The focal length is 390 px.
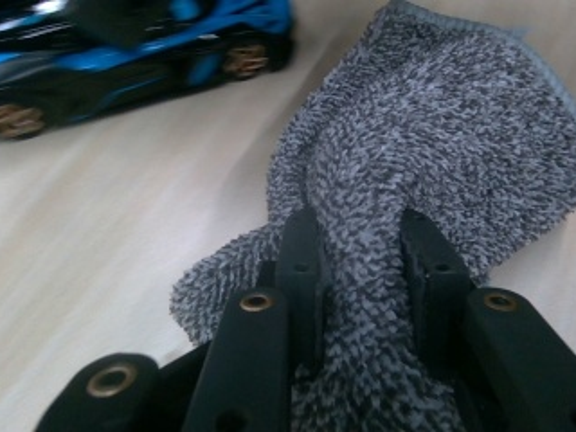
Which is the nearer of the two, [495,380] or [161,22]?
[495,380]

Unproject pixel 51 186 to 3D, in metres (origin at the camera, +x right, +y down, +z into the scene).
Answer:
(-0.089, -0.011, 0.154)

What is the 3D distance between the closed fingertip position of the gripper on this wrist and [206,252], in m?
0.060

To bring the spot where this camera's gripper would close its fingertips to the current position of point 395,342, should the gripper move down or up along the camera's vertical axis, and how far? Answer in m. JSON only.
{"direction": "down", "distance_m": 0.017}

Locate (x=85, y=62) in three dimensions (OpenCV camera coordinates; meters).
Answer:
(-0.073, -0.056, 0.147)

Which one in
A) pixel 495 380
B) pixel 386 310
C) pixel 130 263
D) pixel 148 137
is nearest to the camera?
pixel 495 380

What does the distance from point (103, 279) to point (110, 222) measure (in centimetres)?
2.2

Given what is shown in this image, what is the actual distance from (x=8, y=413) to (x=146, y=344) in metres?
0.042

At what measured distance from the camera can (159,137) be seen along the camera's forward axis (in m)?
0.165

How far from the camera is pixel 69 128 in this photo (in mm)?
165

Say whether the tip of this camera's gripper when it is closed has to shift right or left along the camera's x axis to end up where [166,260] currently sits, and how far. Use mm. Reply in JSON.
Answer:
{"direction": "left", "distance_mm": 62}

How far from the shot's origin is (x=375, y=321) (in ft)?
0.249

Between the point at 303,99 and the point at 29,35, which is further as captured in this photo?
the point at 303,99

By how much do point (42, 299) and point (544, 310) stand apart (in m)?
0.181

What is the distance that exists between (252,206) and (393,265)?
0.082m

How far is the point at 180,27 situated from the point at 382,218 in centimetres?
11.9

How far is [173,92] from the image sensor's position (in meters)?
0.170

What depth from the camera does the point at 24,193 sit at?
153 millimetres

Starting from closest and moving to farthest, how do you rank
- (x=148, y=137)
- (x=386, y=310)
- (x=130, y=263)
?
(x=386, y=310) → (x=130, y=263) → (x=148, y=137)

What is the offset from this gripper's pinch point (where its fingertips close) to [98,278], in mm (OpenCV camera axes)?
(-85, 14, 29)

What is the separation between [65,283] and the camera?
140 millimetres

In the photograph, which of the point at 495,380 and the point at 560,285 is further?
the point at 560,285

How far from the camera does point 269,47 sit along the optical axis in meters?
0.167

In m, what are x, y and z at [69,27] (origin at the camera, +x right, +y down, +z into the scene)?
(-0.078, -0.067, 0.146)

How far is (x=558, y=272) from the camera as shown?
14.7cm

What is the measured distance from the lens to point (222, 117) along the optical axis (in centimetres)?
17.0

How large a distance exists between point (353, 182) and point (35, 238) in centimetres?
11.9
